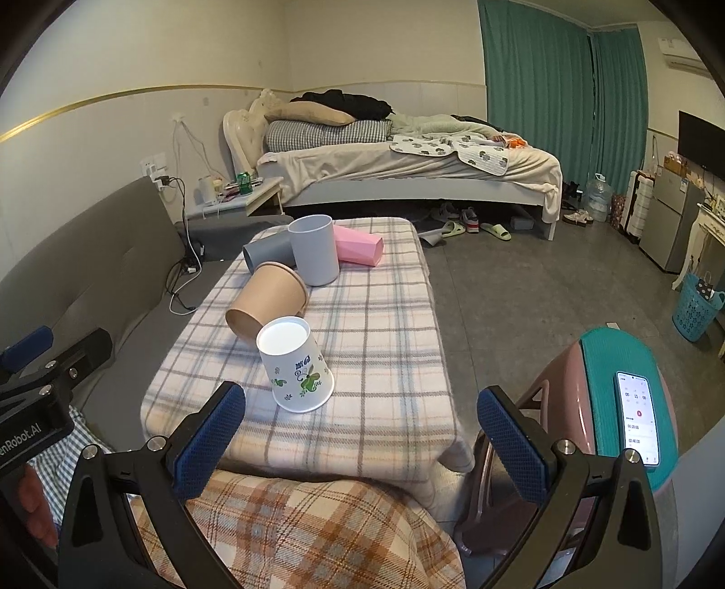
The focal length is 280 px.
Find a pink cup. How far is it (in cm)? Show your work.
Pixel: (359, 244)
Endpoints: (352, 263), (360, 230)
Apparent size = sqrt((360 - 352)^2 + (263 - 230)^2) = 34 px
Physical size ≈ 6.0 cm
Depth = focal length * physical size / apparent size = 280 * 6.0 / 34 = 49.4 cm
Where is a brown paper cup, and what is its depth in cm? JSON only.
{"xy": [267, 299], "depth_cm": 32.7}
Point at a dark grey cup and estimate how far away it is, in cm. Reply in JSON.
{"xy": [267, 253], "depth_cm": 46.4}
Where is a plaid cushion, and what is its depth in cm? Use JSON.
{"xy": [293, 535], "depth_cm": 14.9}
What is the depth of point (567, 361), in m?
0.355
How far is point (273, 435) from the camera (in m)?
0.251
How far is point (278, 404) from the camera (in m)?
0.278
